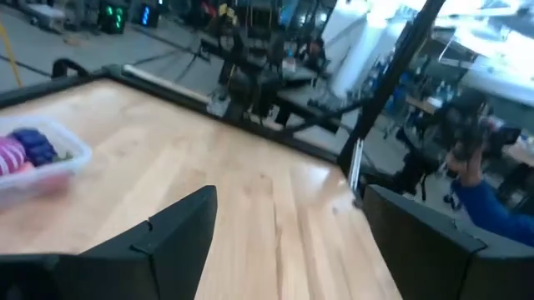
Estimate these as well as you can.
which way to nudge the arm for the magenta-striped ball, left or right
left
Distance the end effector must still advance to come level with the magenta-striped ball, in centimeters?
18.9 centimeters
